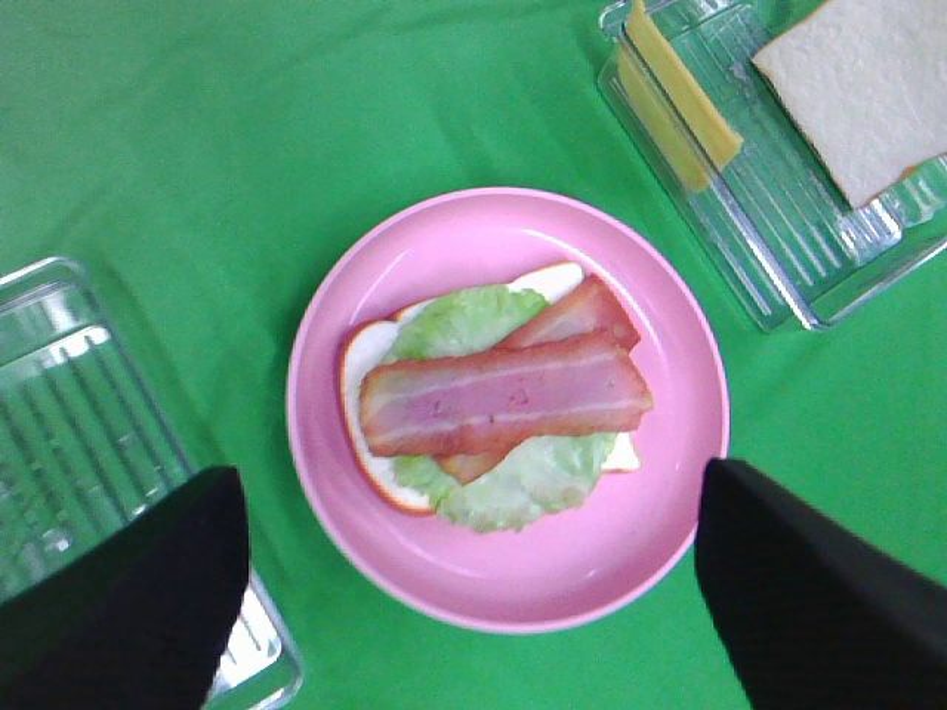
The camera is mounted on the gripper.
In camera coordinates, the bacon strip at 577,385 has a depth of 33.8 cm.
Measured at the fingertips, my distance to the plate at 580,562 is 24.9 cm.
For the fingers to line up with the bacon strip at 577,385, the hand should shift 5.3 cm right.
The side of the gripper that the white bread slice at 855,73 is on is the right.
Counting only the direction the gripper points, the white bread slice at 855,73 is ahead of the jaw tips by 30.8 cm.
